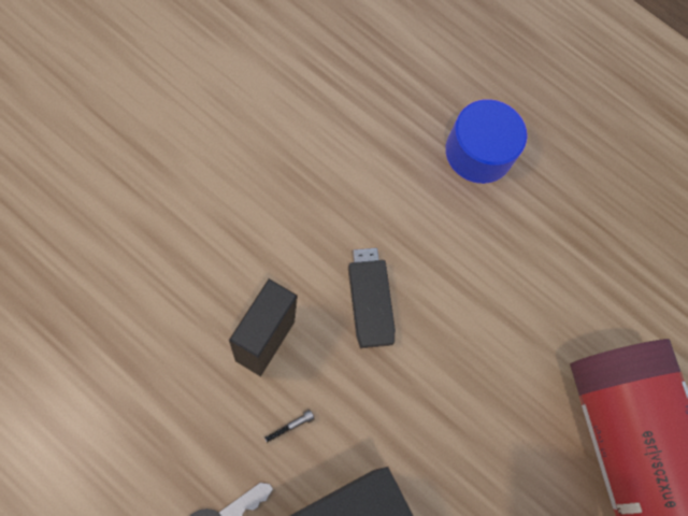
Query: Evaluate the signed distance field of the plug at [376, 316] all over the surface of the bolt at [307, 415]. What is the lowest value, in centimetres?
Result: 4 cm.
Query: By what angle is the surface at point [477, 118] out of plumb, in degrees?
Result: 90°.
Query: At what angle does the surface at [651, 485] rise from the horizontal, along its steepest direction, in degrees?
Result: 37°.
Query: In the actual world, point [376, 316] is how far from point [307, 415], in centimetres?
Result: 6 cm.
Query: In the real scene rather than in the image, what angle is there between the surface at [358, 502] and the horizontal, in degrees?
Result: 0°.
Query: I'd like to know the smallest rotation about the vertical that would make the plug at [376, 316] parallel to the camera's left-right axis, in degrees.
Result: 83°.
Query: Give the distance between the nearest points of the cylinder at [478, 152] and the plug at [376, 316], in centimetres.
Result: 6 cm.
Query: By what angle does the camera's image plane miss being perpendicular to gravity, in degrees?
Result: 19°.
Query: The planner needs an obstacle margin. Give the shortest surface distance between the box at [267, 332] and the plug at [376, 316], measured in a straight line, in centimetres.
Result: 3 cm.
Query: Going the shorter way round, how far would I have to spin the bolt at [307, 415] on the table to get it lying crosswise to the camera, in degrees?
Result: 29°.
